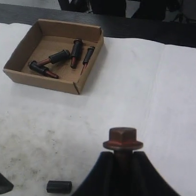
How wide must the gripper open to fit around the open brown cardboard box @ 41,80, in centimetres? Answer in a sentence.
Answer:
Side to side, the width of the open brown cardboard box @ 41,80 is about 16.7 cm.
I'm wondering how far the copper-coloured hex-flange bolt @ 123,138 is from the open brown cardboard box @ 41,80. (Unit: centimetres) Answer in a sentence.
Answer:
The vector from the open brown cardboard box @ 41,80 to the copper-coloured hex-flange bolt @ 123,138 has a length of 37.3 cm.
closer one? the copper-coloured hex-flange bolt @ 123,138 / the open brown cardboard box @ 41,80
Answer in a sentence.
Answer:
The copper-coloured hex-flange bolt @ 123,138 and the open brown cardboard box @ 41,80 differ in depth, and the closer of them is the copper-coloured hex-flange bolt.
